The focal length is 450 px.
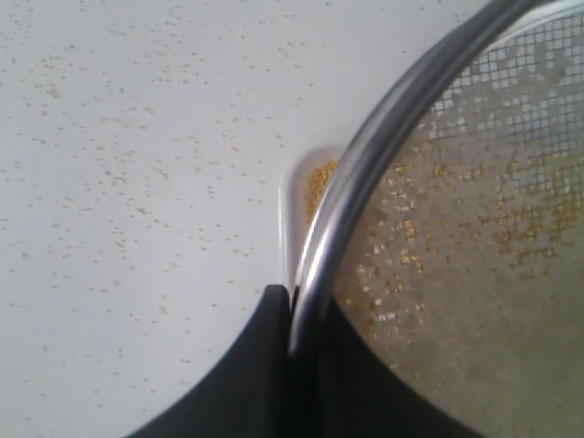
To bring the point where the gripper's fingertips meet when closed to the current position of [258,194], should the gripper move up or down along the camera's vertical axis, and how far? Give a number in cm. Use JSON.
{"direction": "up", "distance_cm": 3.4}

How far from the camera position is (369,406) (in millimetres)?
66

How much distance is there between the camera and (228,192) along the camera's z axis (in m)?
0.250

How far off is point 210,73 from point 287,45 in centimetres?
4.7

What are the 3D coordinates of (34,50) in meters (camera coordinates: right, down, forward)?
(-0.155, -0.089, 0.274)

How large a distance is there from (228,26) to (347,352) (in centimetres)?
22.0

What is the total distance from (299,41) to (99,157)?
133mm

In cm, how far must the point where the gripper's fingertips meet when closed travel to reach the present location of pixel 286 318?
2.5

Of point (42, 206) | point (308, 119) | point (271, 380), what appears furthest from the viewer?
point (42, 206)

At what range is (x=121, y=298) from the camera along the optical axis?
25.5cm

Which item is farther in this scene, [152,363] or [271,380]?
[152,363]

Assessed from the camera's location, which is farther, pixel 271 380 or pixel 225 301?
pixel 225 301

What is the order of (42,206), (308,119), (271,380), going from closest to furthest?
(271,380)
(308,119)
(42,206)

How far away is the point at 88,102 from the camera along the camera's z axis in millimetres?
266

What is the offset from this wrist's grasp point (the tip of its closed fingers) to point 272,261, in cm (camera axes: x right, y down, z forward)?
(-1.2, 0.2, 12.3)

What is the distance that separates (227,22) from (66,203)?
0.141 m

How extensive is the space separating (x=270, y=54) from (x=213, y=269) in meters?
0.124

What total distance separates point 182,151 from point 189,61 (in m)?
0.052

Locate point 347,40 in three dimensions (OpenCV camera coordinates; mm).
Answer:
(31, -86, 245)

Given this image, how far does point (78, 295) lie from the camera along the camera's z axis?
259 millimetres

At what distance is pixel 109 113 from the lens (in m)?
0.264

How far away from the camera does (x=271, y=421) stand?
6.2 centimetres

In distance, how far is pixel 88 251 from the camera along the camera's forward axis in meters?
0.260

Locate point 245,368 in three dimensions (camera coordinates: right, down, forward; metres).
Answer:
(-0.008, 0.029, 0.078)

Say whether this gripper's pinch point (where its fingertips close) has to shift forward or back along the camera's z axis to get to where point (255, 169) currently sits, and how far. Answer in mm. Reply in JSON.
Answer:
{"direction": "forward", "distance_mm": 129}

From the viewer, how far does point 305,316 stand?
0.094 meters
